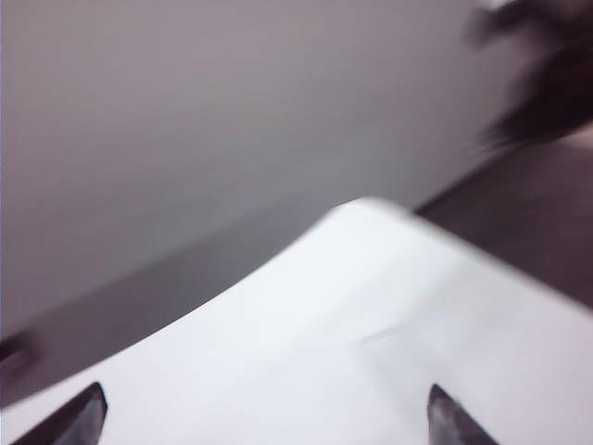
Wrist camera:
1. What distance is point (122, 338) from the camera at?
88.7 centimetres
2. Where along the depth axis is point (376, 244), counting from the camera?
56.8 centimetres
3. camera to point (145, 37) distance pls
59.7 centimetres
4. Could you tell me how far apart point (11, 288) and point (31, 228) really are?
11.0 centimetres
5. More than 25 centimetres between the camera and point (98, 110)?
yes
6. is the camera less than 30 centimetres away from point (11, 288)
no
